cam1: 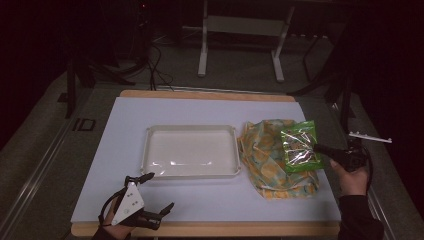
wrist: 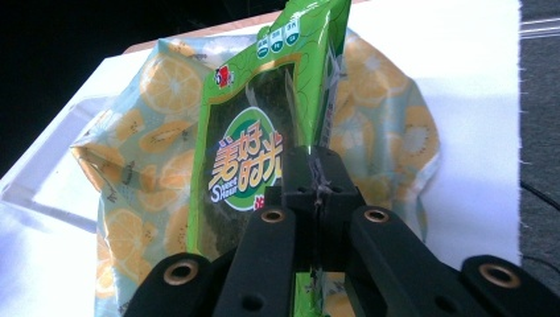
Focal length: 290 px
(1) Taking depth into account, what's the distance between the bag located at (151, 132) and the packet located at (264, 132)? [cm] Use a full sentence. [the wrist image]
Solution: The estimated distance from the packet located at (264, 132) to the bag located at (151, 132) is 14 cm.
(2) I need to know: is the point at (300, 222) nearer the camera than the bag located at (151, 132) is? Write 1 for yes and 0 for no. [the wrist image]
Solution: 1
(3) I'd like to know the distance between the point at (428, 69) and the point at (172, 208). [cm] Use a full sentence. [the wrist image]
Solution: distance from the point at (428, 69) to the point at (172, 208) is roughly 26 cm
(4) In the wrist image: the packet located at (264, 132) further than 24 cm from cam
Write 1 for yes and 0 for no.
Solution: 0
